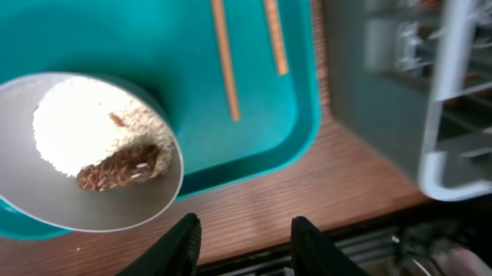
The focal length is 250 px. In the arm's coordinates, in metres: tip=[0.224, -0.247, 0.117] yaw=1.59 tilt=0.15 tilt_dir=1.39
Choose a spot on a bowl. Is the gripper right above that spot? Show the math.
Bowl: pixel (43, 192)
Going straight down, the gripper lands at: (223, 111)
Error right in the image ≈ -0.135 m
Error up in the image ≈ -0.045 m
Image right, in the arm's axes = (cos(yaw), sin(yaw)) = (cos(1.59), sin(1.59)) = (-0.019, 1.000)
Image up, in the arm's axes = (-sin(yaw), cos(yaw)) = (-1.000, -0.019)
Move = error right × image right + error up × image up = -0.135 × (-0.019, 1.000) + (-0.045) × (-1.000, -0.019) = (0.048, -0.134) m
New position = tip + move = (0.224, -0.247) + (0.048, -0.134) = (0.272, -0.381) m
Length of the move = √(0.048² + (-0.134)²) = 0.142 m
Lined up (within 0.02 m)? 0.142 ≥ 0.02, so no
